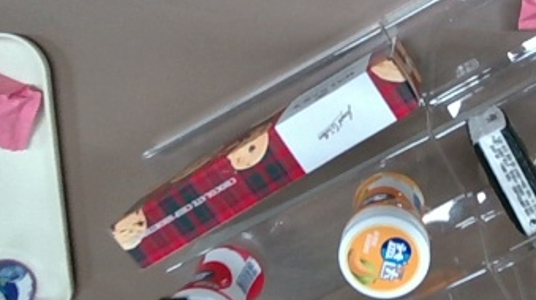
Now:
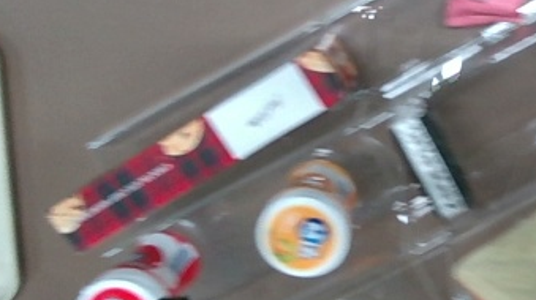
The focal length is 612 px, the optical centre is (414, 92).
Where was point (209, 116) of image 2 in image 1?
[274, 127]
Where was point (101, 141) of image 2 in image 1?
[156, 150]
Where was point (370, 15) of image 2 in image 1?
[433, 16]
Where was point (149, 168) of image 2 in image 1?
[215, 182]
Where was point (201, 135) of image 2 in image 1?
[266, 147]
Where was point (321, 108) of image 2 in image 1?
[395, 119]
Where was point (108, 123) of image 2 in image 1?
[161, 132]
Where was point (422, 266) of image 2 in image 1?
[492, 278]
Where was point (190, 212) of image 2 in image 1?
[253, 225]
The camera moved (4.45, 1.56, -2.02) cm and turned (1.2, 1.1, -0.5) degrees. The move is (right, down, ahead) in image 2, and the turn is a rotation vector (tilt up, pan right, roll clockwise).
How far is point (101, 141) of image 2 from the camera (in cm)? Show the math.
In image 1: (156, 150)
Lens distortion: small
Without the rotation = (156, 150) rotated by (-1.2, -1.1, 0.5) degrees = (141, 161)
Shift in x = 141 - 101 = 40 px
Pixels from centre = 141 - 414 = -273 px
Depth = (focal length * move right - pixels from centre * move ahead) / shift = (612 * 4.45 - (-273) * (-2.02)) / 40 = (2723.4 - 551.46) / 40 = 2171.94 / 40 = 54.3 cm
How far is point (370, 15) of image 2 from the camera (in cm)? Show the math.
In image 1: (433, 16)
Lens distortion: small
Without the rotation = (433, 16) rotated by (-1.2, -1.1, 0.5) degrees = (422, 29)
Shift in x = 422 - 370 = 52 px
Pixels from centre = 422 - 414 = 8 px
Depth = (focal length * move right - pixels from centre * move ahead) / shift = (612 * 4.45 - 8 * (-2.02)) / 52 = (2723.4 - (-16.16)) / 52 = 2739.56 / 52 = 52.7 cm
